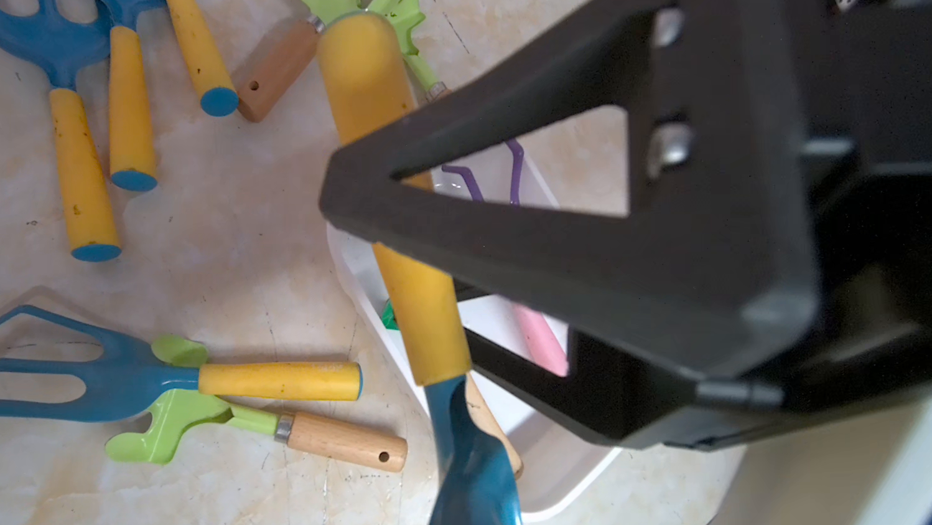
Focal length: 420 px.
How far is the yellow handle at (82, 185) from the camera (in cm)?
25.4
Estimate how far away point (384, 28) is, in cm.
11.6
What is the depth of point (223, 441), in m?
0.278
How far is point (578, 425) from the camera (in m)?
0.127
